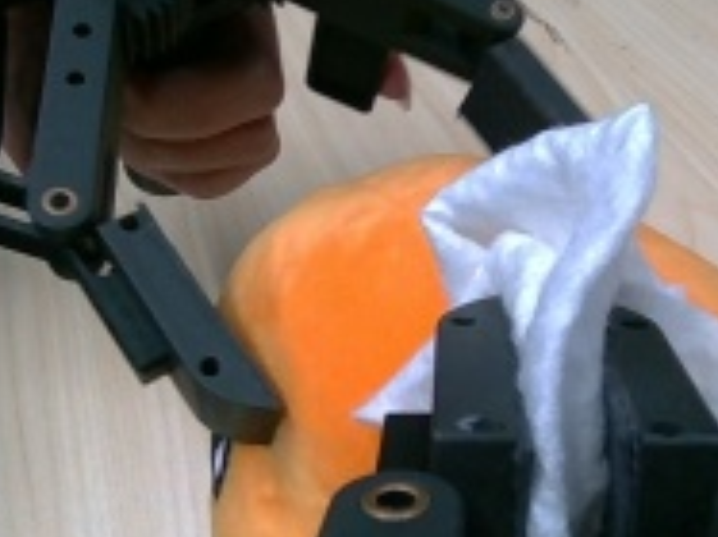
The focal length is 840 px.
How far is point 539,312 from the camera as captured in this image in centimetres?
9.0

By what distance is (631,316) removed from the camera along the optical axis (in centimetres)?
9.8

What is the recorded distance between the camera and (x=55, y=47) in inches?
6.09

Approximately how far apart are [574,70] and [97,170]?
0.878 feet

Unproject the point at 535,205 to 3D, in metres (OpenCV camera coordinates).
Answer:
(0.025, -0.009, 0.118)

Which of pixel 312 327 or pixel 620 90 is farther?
pixel 620 90

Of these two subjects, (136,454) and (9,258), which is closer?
(136,454)

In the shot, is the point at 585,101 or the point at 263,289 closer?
the point at 263,289

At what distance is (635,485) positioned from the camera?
0.070m

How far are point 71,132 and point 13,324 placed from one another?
0.176 meters

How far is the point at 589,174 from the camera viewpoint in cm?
11.4

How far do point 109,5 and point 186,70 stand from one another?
0.035 meters

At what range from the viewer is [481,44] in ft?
0.581

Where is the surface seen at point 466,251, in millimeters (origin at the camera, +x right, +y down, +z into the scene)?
(16, -2, 121)

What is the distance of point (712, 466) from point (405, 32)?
0.425 feet

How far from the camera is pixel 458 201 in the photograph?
0.405 ft

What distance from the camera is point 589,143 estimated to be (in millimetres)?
117

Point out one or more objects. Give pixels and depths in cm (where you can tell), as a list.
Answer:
- white wipe [566, 232]
- toy [316, 289]: 13.6 cm
